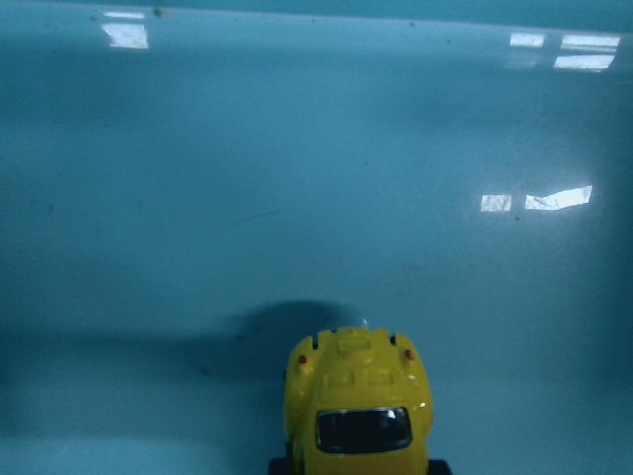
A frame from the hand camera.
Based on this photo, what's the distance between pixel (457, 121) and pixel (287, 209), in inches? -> 2.7
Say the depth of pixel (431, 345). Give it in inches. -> 7.1
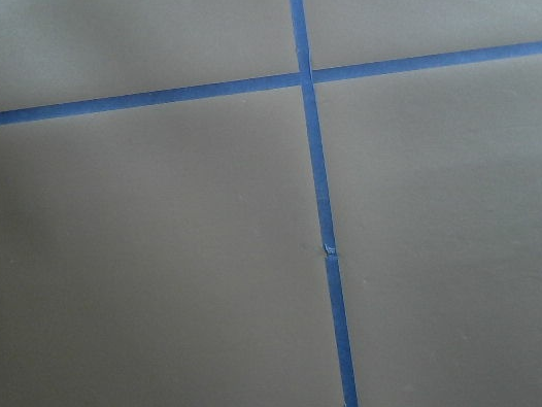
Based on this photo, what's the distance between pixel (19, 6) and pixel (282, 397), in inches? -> 14.2
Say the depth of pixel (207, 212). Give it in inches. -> 14.4
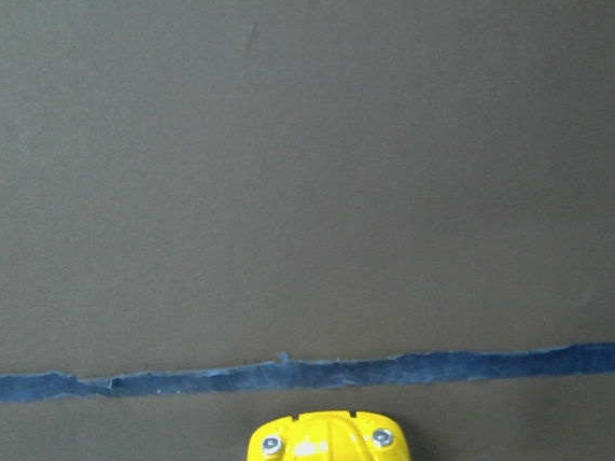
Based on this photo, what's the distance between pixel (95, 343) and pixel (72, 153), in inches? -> 2.4
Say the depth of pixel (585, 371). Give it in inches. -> 6.2
